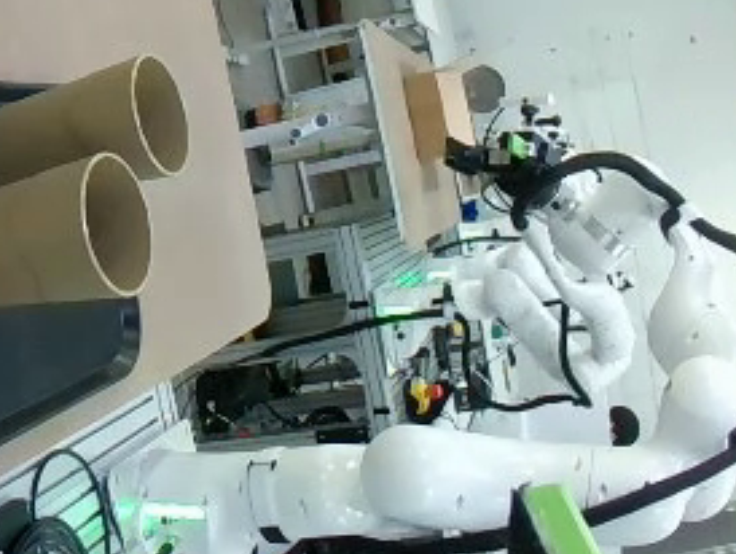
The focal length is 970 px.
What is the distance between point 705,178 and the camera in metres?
5.126

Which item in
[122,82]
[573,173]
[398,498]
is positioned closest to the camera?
[122,82]

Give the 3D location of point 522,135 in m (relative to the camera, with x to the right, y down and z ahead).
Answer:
(0.208, -0.184, 1.269)

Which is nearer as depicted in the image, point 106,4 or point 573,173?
point 106,4

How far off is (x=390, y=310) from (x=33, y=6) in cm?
188.3

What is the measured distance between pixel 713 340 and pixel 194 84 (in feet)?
2.266

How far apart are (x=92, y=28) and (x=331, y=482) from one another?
0.564m

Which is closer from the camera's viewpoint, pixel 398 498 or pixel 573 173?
pixel 398 498

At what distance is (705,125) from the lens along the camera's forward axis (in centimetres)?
507.3

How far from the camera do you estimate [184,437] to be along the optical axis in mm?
1271

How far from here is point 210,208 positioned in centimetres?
112.8

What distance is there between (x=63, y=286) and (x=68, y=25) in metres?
0.403

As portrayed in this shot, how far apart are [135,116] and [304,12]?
4568 mm

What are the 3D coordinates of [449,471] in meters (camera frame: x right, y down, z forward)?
(0.091, 0.206, 1.018)

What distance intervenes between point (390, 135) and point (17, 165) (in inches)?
74.69

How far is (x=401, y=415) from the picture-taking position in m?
2.659

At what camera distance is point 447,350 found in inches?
117.71

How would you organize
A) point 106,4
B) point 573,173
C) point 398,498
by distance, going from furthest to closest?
1. point 573,173
2. point 398,498
3. point 106,4

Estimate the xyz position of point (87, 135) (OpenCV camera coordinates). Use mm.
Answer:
(-184, -94, 617)

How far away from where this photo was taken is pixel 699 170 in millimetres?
5128

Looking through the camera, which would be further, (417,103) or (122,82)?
(417,103)

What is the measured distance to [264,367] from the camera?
9.357ft

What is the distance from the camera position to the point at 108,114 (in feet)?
1.995
